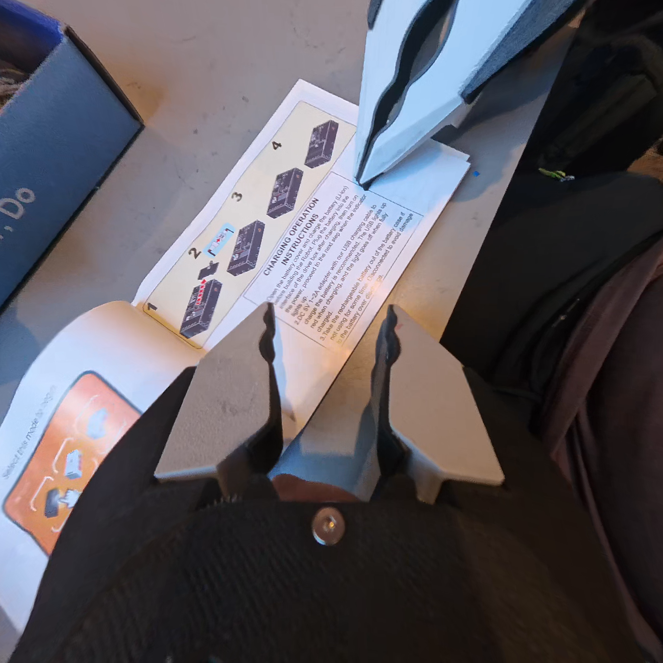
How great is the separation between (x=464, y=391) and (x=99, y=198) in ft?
0.843

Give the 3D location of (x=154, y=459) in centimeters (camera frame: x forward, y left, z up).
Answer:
(6.4, 4.1, -3.0)

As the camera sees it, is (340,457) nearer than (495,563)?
No

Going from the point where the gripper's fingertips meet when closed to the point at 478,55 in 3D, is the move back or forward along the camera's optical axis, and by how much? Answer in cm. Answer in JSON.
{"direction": "back", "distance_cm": 3.6}

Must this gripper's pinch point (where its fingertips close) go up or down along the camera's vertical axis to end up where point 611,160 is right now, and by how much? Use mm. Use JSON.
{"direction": "up", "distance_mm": 342}

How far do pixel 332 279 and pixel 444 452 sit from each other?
0.398 ft

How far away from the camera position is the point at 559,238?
239mm

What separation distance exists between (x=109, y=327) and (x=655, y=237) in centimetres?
39.4

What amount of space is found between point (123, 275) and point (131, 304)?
0.110ft

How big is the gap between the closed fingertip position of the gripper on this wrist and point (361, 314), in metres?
0.021

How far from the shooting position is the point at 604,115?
1.685 feet

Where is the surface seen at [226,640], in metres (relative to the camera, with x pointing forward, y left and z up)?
(0.038, 0.014, -0.042)

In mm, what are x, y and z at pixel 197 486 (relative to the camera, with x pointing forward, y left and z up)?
(59, 29, -33)

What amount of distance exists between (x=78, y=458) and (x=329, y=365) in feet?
0.418

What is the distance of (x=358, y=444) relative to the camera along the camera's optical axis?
0.151m

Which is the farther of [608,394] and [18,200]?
[608,394]

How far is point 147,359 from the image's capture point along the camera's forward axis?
144mm

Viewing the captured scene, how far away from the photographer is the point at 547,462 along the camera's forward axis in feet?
0.210

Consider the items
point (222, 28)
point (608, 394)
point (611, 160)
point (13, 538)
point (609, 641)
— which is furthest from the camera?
point (611, 160)

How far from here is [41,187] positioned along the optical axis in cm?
16.8

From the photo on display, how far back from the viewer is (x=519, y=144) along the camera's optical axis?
17.8cm

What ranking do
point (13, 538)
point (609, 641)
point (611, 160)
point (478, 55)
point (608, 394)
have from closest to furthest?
point (609, 641)
point (478, 55)
point (13, 538)
point (608, 394)
point (611, 160)

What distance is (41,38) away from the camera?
16.3 centimetres

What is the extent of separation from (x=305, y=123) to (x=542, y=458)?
22.6 centimetres

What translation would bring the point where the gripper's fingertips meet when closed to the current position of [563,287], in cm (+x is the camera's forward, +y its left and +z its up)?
(7.9, -19.3, 2.1)

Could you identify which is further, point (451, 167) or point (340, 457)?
point (451, 167)

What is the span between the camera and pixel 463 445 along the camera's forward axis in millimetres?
68
